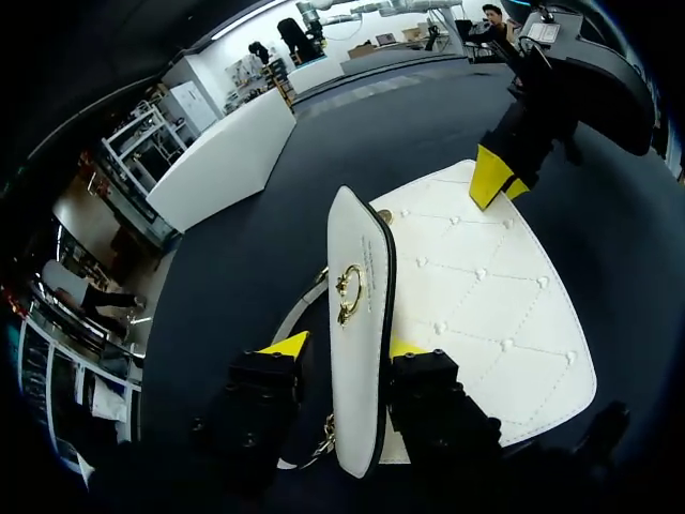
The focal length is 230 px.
- depth reading for the white strap seen at 294,313: 22 centimeters
- depth reading for the spot at 496,306: 11 centimeters
- depth reading for the spot at 445,194: 16 centimeters
- depth reading for the spot at 532,272: 10 centimeters
- depth reading for the spot at 188,322: 28 centimeters
- depth reading for the spot at 462,130: 31 centimeters
- the spot at 452,220 vs the spot at 160,302 closest: The spot at 452,220
- measured distance the white strap seen at 294,313 to the spot at 445,194: 18 centimeters
